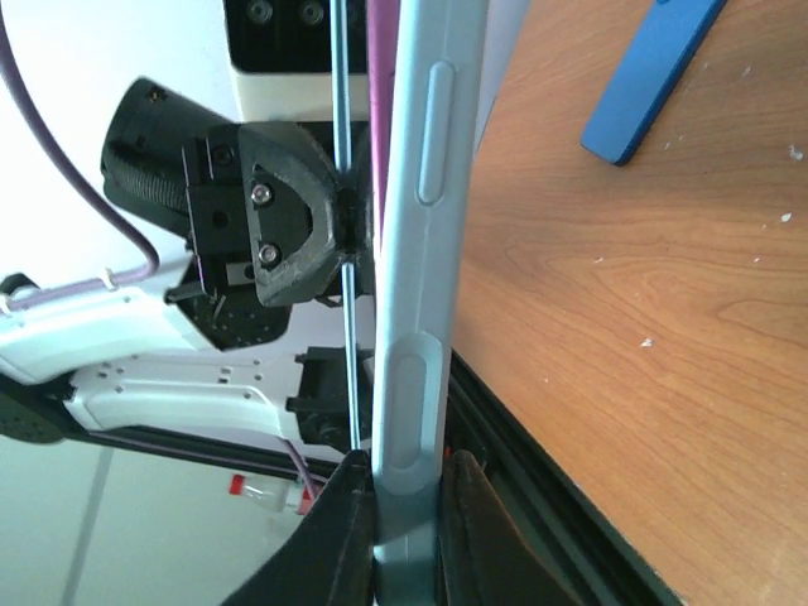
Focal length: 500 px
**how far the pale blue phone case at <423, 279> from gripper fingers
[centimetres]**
4.4 centimetres

